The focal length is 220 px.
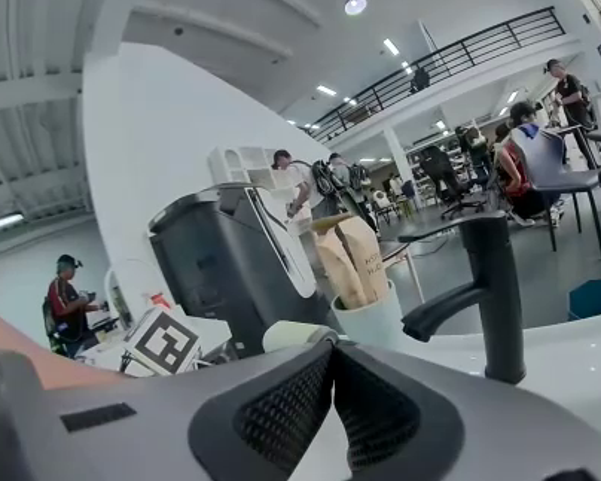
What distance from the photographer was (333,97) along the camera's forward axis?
6516 mm

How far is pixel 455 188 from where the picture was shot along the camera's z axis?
8.378ft

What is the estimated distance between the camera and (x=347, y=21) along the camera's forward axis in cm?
422.8

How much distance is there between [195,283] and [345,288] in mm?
1059

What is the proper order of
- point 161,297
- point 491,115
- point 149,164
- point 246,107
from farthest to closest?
point 491,115, point 246,107, point 149,164, point 161,297

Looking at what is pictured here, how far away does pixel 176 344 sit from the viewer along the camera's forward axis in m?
0.227

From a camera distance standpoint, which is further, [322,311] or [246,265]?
[322,311]

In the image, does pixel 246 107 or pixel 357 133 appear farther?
pixel 357 133

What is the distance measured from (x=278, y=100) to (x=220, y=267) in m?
7.099

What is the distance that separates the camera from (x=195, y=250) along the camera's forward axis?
1.088m

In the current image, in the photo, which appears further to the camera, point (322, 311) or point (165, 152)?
point (165, 152)

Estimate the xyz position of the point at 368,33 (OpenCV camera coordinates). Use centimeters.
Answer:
(164.1, -566.2, 451.0)

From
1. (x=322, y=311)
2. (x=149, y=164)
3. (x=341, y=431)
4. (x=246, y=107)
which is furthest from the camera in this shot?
(x=246, y=107)

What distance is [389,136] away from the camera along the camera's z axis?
4.853 m

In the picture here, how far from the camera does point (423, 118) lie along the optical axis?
473.4cm

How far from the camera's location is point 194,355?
9.08 inches

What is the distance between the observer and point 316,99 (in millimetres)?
6495

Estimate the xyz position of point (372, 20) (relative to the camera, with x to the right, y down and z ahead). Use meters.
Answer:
(1.666, -5.791, 4.126)

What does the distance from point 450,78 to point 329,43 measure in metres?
3.398

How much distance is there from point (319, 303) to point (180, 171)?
184.0cm

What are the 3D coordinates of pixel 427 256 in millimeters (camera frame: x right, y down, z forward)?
(1174, 165, 1868)

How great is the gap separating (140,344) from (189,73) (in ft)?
11.165

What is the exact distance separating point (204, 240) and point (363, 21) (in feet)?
22.347
